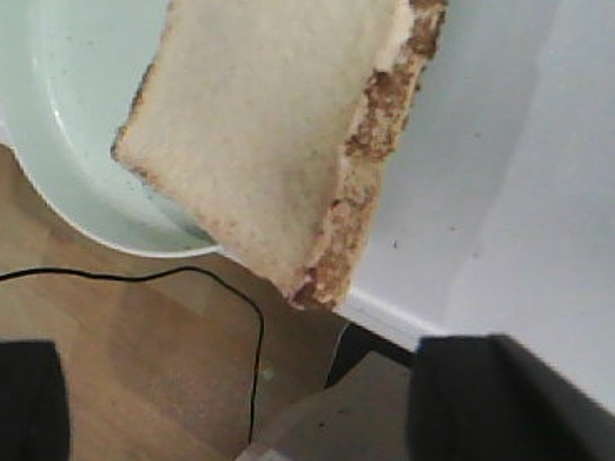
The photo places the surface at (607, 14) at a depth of 9 inches.
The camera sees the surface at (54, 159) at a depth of 12 inches.
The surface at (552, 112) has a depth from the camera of 9 inches.
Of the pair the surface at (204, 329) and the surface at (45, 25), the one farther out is the surface at (204, 329).
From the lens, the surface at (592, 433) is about 4 inches away.
